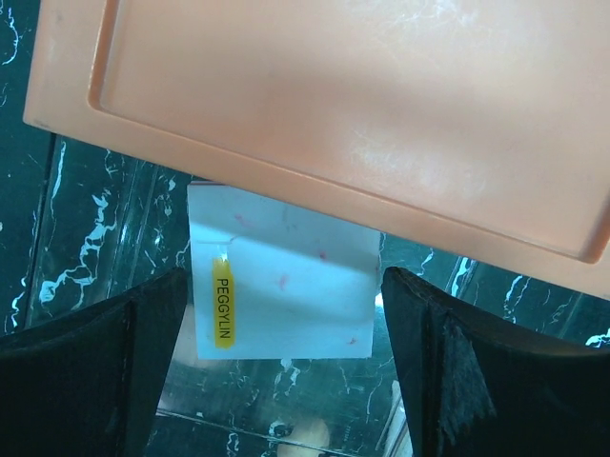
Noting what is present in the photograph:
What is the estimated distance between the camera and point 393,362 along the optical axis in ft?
1.15

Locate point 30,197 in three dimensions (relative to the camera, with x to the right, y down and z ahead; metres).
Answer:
(-0.226, -0.028, 0.304)

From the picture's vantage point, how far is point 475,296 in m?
0.34

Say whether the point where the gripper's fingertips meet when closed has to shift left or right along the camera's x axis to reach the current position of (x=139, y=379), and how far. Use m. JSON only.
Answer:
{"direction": "left", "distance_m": 0.038}

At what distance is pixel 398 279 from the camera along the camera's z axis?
129mm

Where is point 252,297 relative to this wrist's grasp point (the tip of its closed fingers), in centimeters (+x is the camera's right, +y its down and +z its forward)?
(-1.3, 0.9, -0.1)

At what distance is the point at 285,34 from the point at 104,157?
265 mm

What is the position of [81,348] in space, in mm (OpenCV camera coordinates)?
(-46, 24, 76)

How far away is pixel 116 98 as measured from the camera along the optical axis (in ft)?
0.29

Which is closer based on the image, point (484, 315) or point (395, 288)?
point (484, 315)

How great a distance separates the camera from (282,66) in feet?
0.29

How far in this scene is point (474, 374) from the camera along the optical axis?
0.07m

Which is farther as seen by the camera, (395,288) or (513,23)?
(395,288)

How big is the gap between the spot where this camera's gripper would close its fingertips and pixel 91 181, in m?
0.23

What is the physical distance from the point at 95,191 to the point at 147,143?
0.26 m

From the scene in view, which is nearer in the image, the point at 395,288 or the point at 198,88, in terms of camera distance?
the point at 198,88

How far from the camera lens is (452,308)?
9.5cm

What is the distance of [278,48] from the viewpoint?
3.43 inches

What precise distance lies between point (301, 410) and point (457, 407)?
0.31 metres

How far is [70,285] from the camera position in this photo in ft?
1.05

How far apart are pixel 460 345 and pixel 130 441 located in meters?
0.09

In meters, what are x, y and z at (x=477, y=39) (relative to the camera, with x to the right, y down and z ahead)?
(0.041, -0.046, 0.089)

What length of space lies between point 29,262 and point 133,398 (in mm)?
288

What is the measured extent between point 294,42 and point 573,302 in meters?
0.38

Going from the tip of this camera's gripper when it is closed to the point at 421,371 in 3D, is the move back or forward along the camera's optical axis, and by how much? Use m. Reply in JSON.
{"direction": "back", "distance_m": 0.043}
